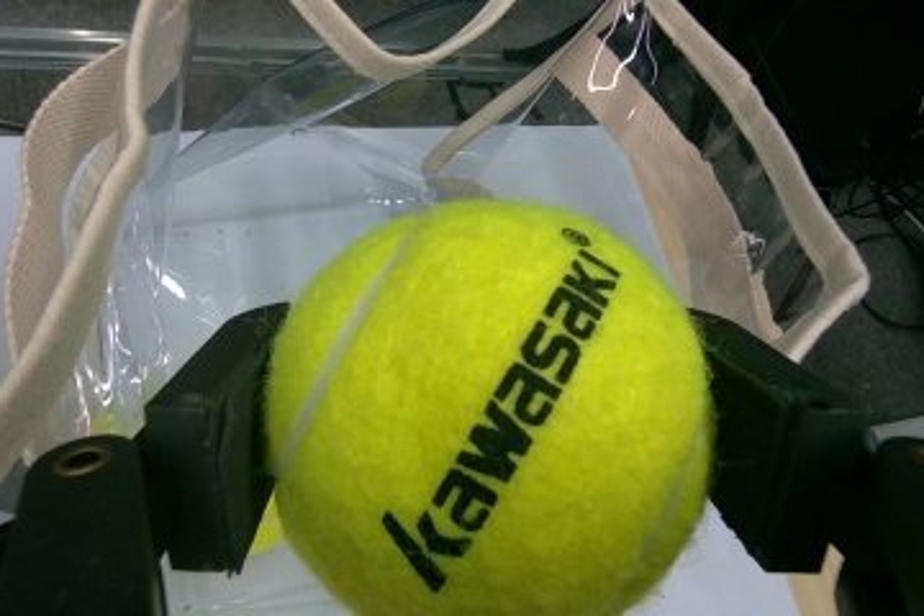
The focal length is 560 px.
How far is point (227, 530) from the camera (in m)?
0.070
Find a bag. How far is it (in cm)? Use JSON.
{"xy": [127, 296], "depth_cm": 29.4}
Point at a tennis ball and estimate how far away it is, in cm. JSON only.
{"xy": [491, 404], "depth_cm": 6.3}
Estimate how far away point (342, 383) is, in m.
0.069
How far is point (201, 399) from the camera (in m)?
0.068
